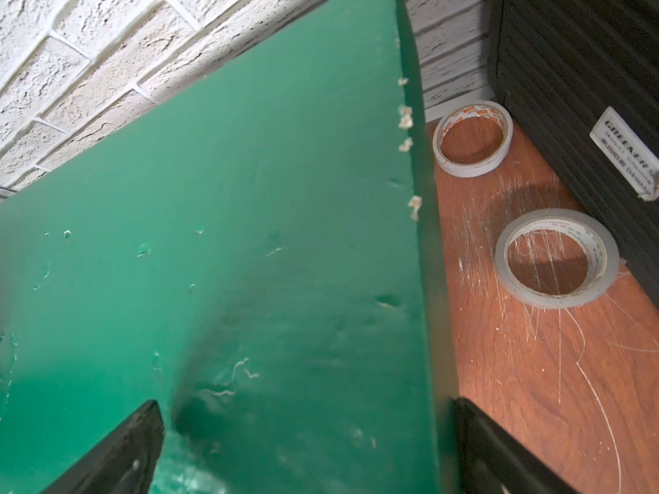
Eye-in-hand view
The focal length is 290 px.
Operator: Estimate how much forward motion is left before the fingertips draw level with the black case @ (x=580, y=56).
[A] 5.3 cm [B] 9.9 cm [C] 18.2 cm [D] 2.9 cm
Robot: C
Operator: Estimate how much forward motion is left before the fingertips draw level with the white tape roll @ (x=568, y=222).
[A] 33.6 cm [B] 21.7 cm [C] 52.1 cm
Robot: B
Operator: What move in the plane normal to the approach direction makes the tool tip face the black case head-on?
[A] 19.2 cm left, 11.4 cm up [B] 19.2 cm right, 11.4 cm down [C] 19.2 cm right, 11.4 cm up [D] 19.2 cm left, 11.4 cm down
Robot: C
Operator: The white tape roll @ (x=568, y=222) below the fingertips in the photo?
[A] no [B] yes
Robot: A
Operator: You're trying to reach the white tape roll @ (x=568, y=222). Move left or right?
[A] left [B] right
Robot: B
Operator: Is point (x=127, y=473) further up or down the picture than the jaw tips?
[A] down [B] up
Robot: A
